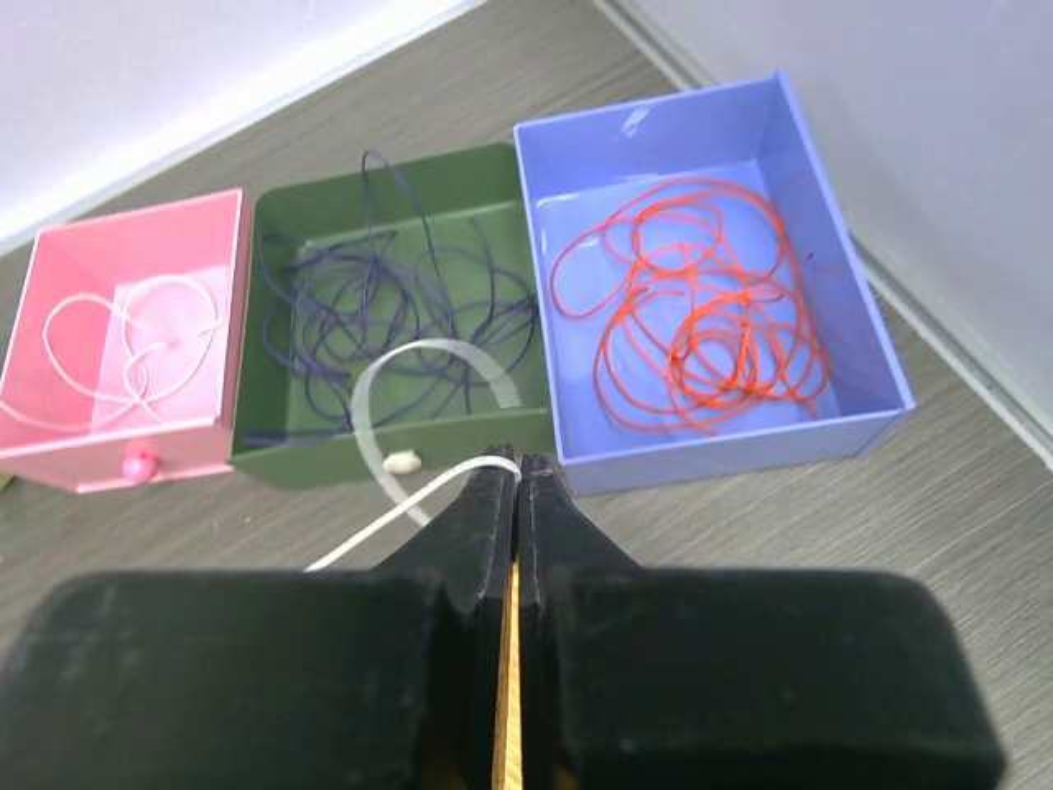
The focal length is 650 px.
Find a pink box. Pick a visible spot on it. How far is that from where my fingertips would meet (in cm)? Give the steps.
Where the fingertips would meet: pixel (516, 472), depth ≈ 14.9 cm
Pink box: pixel (134, 295), depth ≈ 48.3 cm
Forward = object depth − fingertip depth = 48.3 − 14.9 = 33.4 cm
Right of the fingertips ≈ -29.6 cm
Down from the fingertips ≈ -9.3 cm
Distance = √(forward² + right² + down²) = √(33.4² + (-29.6)² + (-9.3)²) = 45.6 cm
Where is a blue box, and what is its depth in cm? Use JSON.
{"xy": [741, 132], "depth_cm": 42.3}
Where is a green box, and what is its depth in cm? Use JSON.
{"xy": [463, 185], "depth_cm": 44.6}
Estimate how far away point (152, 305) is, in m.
0.477
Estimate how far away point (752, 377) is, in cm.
38.2
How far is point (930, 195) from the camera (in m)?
0.385
